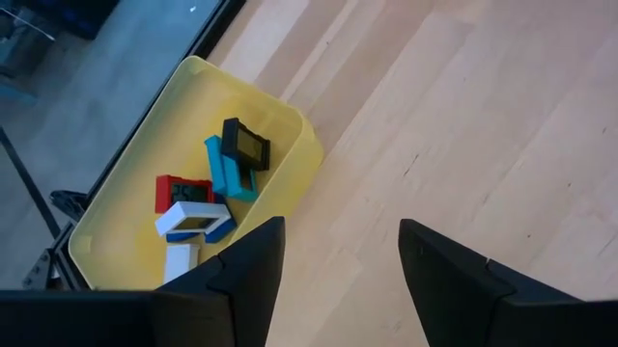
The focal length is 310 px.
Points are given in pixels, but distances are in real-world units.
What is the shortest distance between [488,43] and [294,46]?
8.02 inches

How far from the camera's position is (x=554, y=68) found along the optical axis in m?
0.25

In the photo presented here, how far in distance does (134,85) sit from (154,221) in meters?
1.91

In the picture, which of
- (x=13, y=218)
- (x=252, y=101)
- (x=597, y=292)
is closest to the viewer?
(x=597, y=292)

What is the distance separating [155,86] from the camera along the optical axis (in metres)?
1.85

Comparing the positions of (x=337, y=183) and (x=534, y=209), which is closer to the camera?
(x=534, y=209)

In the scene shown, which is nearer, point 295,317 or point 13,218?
point 295,317

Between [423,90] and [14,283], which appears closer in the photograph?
[423,90]

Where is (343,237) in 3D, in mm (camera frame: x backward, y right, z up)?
(-286, 29, -56)

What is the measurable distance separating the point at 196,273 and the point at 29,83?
345.9cm

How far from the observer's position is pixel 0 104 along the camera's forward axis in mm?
2652

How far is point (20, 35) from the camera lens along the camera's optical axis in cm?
228.9

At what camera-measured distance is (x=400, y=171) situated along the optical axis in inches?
11.05

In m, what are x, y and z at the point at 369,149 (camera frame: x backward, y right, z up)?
(-0.298, 0.055, 0.026)

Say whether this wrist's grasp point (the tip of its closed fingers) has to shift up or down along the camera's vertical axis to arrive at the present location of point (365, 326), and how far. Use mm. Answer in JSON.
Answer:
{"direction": "down", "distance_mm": 106}

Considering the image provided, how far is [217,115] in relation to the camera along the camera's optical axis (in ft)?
1.28

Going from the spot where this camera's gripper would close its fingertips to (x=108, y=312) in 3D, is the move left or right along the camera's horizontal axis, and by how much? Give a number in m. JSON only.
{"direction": "left", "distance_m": 0.033}

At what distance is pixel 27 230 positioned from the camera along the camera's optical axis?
2025 millimetres

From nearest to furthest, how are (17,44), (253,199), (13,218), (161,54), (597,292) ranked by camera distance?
1. (597,292)
2. (253,199)
3. (161,54)
4. (13,218)
5. (17,44)

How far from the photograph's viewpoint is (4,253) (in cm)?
206.3

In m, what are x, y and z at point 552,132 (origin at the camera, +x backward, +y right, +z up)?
(-0.239, 0.186, 0.034)

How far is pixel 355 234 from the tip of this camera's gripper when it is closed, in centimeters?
17.8

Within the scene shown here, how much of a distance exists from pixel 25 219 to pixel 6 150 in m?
0.76

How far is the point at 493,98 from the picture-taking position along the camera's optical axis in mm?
263

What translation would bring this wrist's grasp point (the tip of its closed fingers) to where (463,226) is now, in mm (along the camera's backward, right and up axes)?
(-139, 111, -20)

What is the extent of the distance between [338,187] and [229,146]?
110 millimetres

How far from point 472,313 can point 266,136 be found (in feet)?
1.01
